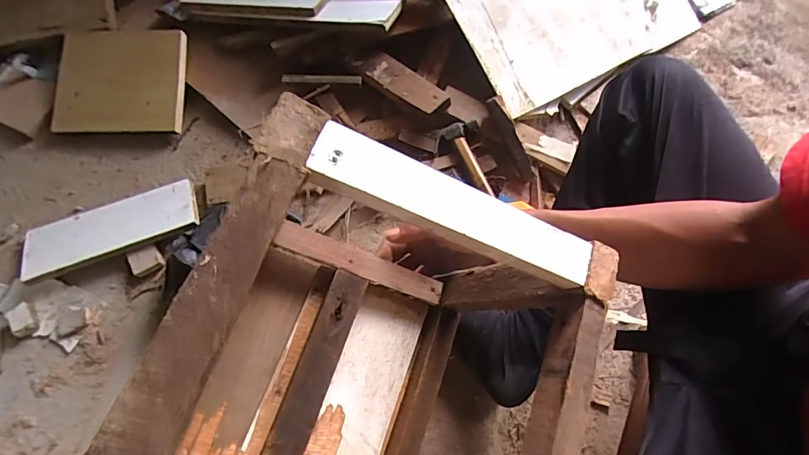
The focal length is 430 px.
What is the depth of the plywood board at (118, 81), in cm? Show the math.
Edge pixels: (56, 81), (185, 81)
Actual span ≈ 23.8 cm
Span in the image = 185 - 56 = 129 px
Distance = focal length * actual span / span in the image = 430 * 23.8 / 129 = 79.3 cm
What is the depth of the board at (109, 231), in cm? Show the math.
Edge pixels: (21, 259), (197, 200)
Actual span ≈ 30.8 cm
Span in the image = sqrt((197 - 21)^2 + (259 - 200)^2) = 186 px
Distance = focal length * actual span / span in the image = 430 * 30.8 / 186 = 71.2 cm
